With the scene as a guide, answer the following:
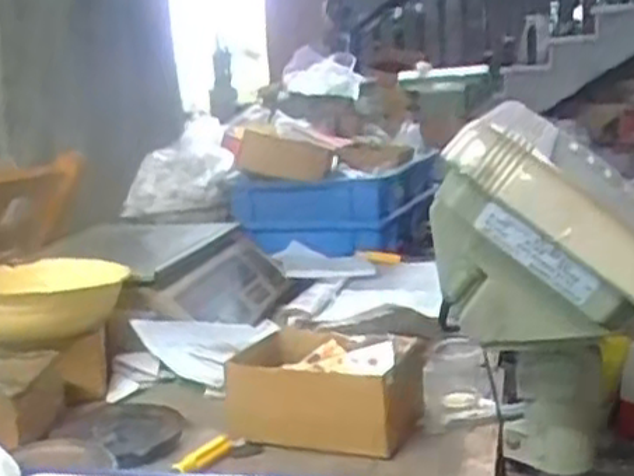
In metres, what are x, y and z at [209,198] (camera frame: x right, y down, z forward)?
(-0.179, -0.066, 1.480)

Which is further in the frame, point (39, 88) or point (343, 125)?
point (343, 125)

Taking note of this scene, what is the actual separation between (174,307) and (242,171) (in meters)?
0.475

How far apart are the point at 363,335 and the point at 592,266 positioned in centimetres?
32.8

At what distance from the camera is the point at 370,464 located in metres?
0.724

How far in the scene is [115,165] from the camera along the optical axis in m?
1.465

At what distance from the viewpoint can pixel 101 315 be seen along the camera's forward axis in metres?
0.901

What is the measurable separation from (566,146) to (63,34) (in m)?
0.897

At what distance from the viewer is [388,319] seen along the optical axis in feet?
2.592

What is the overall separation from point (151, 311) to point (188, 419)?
21.2cm

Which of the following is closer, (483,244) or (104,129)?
(483,244)

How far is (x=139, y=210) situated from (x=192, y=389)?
67.8 cm

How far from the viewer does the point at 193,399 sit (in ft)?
2.826

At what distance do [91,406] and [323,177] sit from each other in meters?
0.695

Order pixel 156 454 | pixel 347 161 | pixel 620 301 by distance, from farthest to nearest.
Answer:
pixel 347 161
pixel 156 454
pixel 620 301

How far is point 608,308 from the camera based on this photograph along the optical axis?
522 millimetres

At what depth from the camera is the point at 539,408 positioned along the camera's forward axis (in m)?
0.666

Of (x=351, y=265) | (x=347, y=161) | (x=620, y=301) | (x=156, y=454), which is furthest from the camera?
(x=347, y=161)

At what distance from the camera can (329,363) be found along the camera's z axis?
81.5cm

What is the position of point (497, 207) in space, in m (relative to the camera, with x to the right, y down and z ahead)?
(0.104, -0.017, 0.519)

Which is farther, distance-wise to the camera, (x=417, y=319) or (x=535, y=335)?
(x=417, y=319)

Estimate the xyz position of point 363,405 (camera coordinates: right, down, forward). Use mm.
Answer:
(37, 133, 716)

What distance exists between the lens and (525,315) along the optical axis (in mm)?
550
